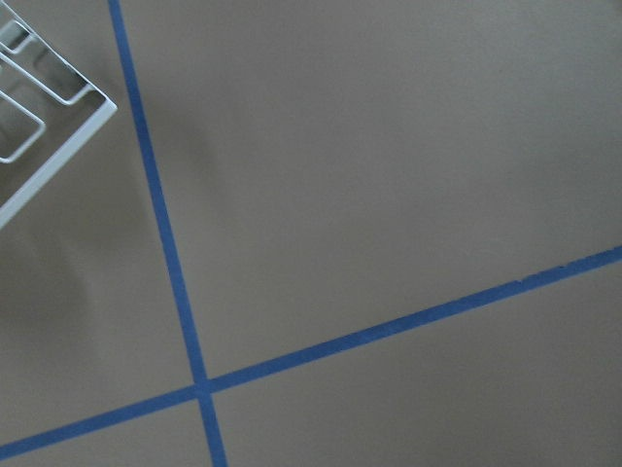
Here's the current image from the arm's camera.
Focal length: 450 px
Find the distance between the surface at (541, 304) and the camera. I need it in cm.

It's roughly 31.5 cm from the lens.

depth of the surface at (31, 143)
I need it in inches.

Somewhere near 14.4 in.

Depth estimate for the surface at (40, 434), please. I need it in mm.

Estimated at 321 mm.

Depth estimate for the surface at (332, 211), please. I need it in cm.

The camera is 34.0 cm from the surface at (332, 211).

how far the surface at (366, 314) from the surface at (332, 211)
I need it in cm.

Straight line: 8.0 cm.

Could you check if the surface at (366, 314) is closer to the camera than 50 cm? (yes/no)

Yes.

